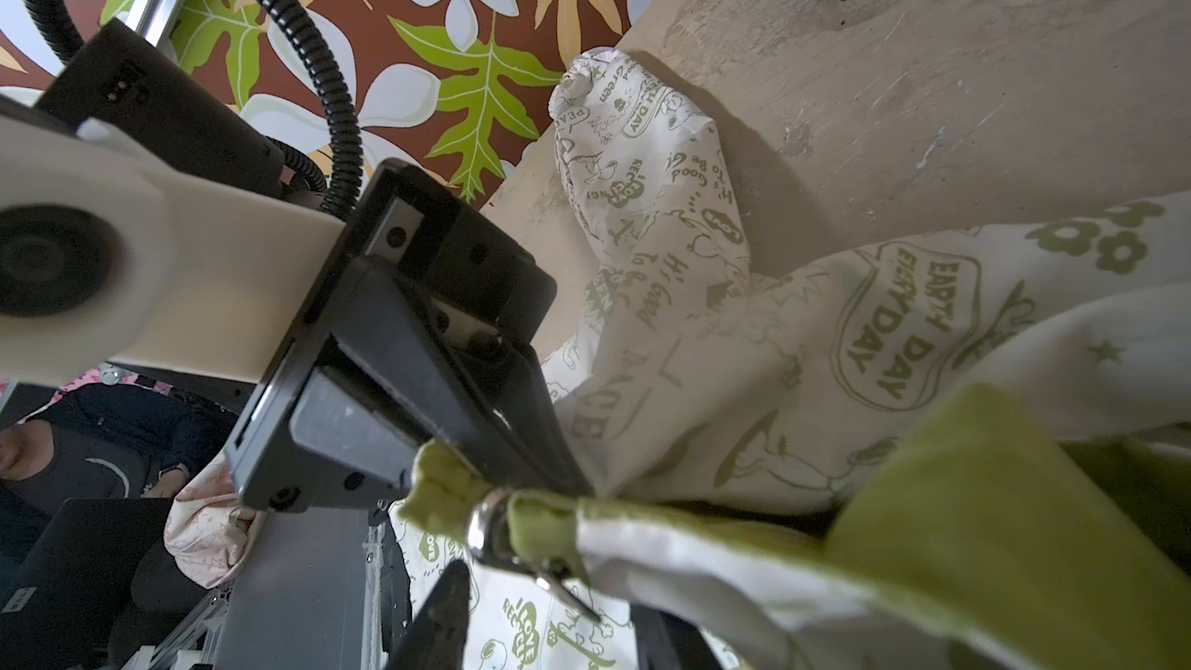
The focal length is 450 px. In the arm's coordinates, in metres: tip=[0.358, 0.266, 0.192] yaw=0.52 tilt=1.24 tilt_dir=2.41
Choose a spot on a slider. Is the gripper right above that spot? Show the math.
Slider: at (489, 528)
Spot straight below the gripper: (548, 583)
Error right in the image ≈ 0.008 m (measured in the arm's xy plane; from this camera angle, the point appears left of the landing spot)
Error up in the image ≈ 0.004 m
Image right, in the arm's axes = (cos(yaw), sin(yaw)) = (cos(0.52), sin(0.52)) = (0.868, 0.497)
Image up, in the arm's axes = (-sin(yaw), cos(yaw)) = (-0.497, 0.868)
Move = error right · image right + error up · image up = 0.008 · (0.868, 0.497) + 0.004 · (-0.497, 0.868) = (0.005, 0.007) m
Goal = tip + move = (0.358, 0.266) + (0.005, 0.007) = (0.363, 0.273) m
Distance to move = √(0.005² + 0.007²) = 0.009 m
Lined up (within 0.02 m)? 0.009 < 0.02, so yes
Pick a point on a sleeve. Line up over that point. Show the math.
Sleeve: at (643, 156)
Spot straight below the gripper: (548, 583)
Error right in the image ≈ -0.026 m (measured in the arm's xy plane; from this camera angle, the point appears right of the landing spot)
Error up in the image ≈ 0.349 m
Image right, in the arm's axes = (cos(yaw), sin(yaw)) = (cos(0.52), sin(0.52)) = (0.868, 0.497)
Image up, in the arm's axes = (-sin(yaw), cos(yaw)) = (-0.497, 0.868)
Move = error right · image right + error up · image up = -0.026 · (0.868, 0.497) + 0.349 · (-0.497, 0.868) = (-0.196, 0.290) m
Goal = tip + move = (0.358, 0.266) + (-0.196, 0.290) = (0.162, 0.556) m
Distance to move = √((-0.196)² + 0.290²) = 0.350 m
Lined up to begin with (within 0.02 m)? 0.350 ≥ 0.02, so no
